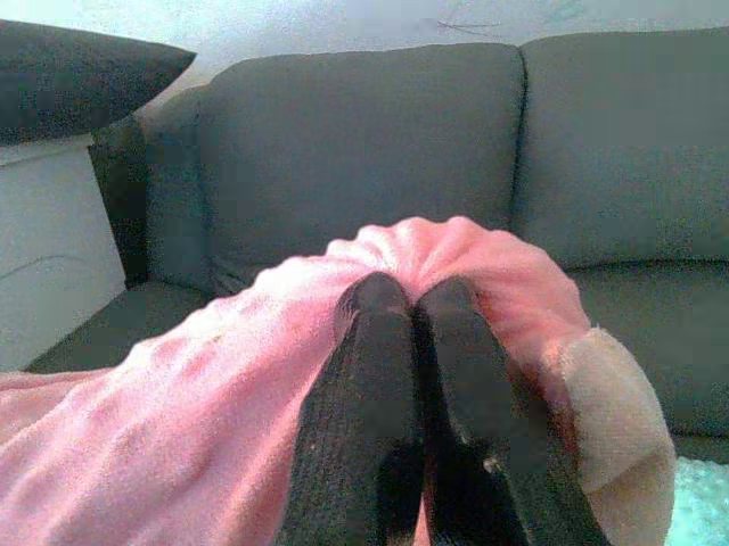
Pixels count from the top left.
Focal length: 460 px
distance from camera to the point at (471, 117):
64.1cm
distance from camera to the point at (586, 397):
6.9cm
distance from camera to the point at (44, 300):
63.3cm
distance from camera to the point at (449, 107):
64.2cm
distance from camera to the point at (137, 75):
64.9cm
